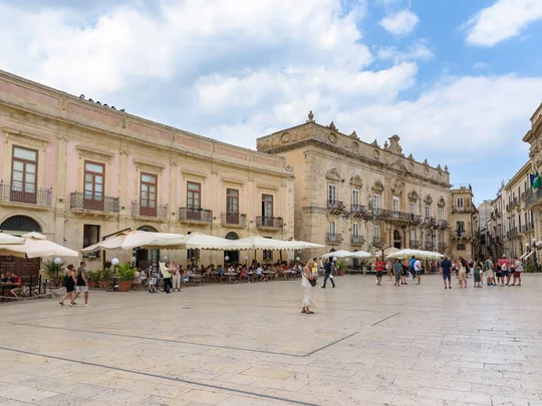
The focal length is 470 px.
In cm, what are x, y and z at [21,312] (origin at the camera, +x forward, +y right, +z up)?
(1158, -610, -268)

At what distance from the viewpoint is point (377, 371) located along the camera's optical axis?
5441mm

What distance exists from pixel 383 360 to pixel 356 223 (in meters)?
33.8

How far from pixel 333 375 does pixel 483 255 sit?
79.6 m

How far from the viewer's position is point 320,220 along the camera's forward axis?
3550 centimetres

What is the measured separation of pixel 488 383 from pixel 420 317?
17.3 feet

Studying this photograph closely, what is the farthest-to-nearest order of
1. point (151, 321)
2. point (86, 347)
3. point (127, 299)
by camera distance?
1. point (127, 299)
2. point (151, 321)
3. point (86, 347)

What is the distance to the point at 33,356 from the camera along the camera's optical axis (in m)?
6.41

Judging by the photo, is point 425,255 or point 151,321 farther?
point 425,255

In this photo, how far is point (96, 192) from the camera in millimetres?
22422

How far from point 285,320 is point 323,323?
89 centimetres

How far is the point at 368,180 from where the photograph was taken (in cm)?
4081

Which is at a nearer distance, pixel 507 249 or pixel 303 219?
pixel 303 219

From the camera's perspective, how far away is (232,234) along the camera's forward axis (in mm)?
28891

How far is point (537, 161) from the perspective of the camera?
120 ft

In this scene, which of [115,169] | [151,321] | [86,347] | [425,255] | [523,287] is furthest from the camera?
[425,255]

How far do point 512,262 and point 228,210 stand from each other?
15.7 m

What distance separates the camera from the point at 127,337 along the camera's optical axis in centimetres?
787

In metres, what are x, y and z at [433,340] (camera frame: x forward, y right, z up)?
(7.29, 2.50, -2.12)

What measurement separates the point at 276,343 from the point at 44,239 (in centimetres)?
1134

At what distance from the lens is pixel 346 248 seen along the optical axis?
37.8 meters

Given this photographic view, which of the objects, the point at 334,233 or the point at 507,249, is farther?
the point at 507,249

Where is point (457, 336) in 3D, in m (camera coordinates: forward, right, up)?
(7.64, 3.01, -2.16)
